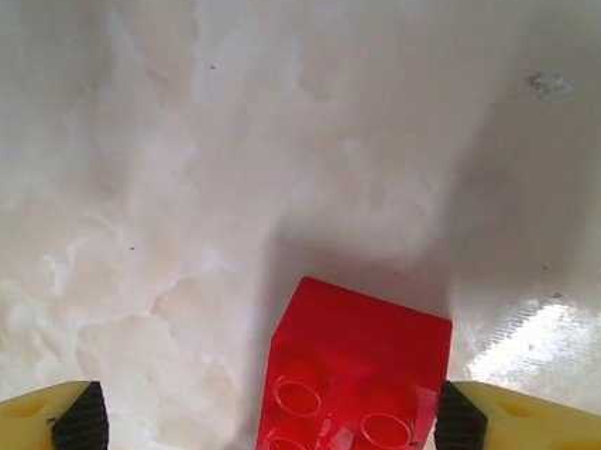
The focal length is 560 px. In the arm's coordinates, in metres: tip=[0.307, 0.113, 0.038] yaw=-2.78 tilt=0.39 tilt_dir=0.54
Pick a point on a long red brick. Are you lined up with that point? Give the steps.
Long red brick: pixel (361, 419)
Spot straight below the gripper: (294, 365)
Gap right in the picture ≈ 0.013 m
Gap up in the picture ≈ -0.005 m
Picture right, in the arm's axes = (cos(yaw), sin(yaw)) = (cos(-2.78), sin(-2.78)) = (-0.935, -0.354)
Picture up, in the arm's axes = (-sin(yaw), cos(yaw)) = (0.354, -0.935)
Move = gap right × picture right + gap up × picture up = 0.013 × (-0.935, -0.354) + (-0.005) × (0.354, -0.935) = (-0.014, 0.000) m
New position = tip + move = (0.307, 0.113) + (-0.014, 0.000) = (0.293, 0.113) m
Length of the move = √((-0.014)² + 0.000²) = 0.014 m
Lined up (within 0.02 m)? 0.014 < 0.02, so yes
